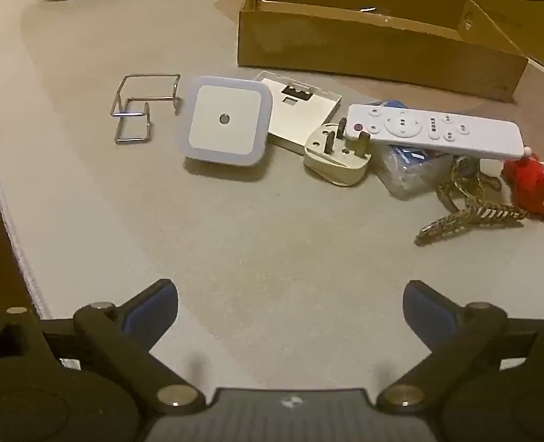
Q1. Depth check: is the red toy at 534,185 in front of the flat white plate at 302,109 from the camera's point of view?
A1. Yep.

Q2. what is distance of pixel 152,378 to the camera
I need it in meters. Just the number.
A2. 0.068

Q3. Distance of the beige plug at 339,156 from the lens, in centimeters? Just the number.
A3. 28.7

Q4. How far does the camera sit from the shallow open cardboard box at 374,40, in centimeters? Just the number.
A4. 35.5

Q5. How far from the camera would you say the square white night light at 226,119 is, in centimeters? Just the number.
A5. 27.5

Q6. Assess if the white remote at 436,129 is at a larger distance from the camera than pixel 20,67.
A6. Nope.

